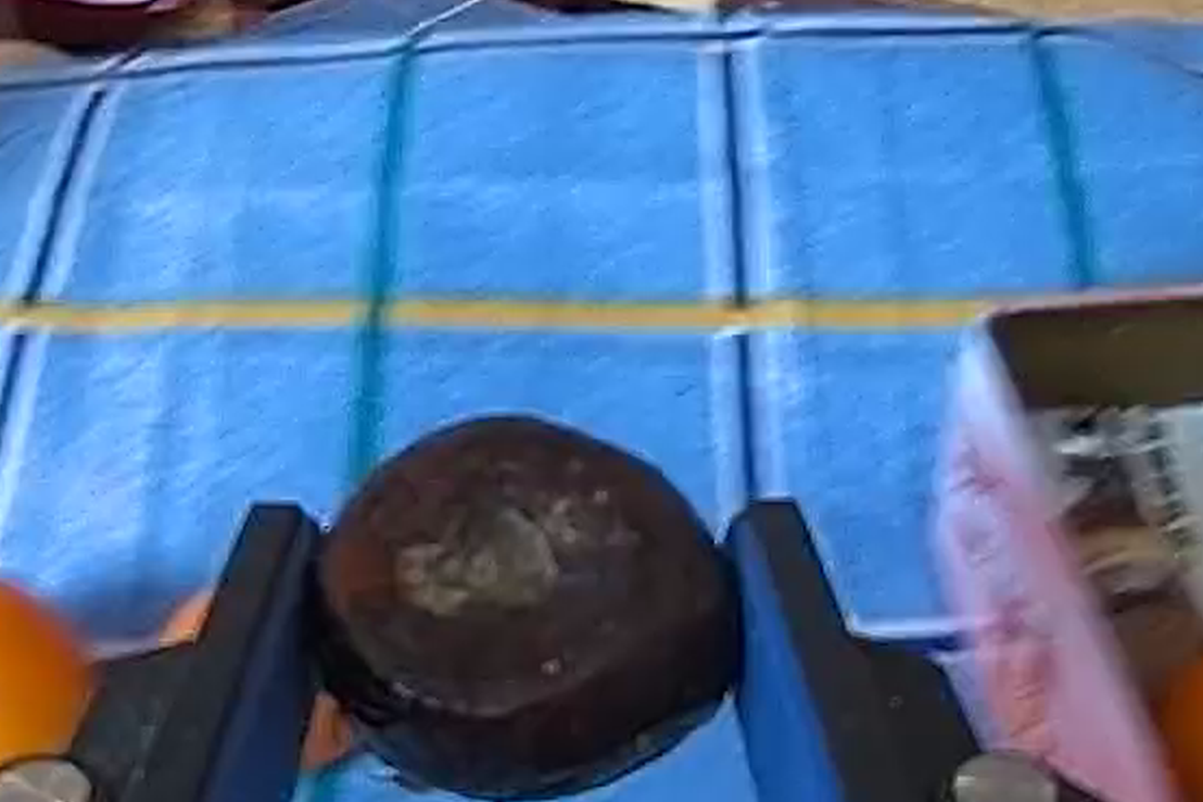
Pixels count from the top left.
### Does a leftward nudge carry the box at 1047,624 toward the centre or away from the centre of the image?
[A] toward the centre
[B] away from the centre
A

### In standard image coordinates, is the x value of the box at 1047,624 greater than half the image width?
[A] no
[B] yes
B

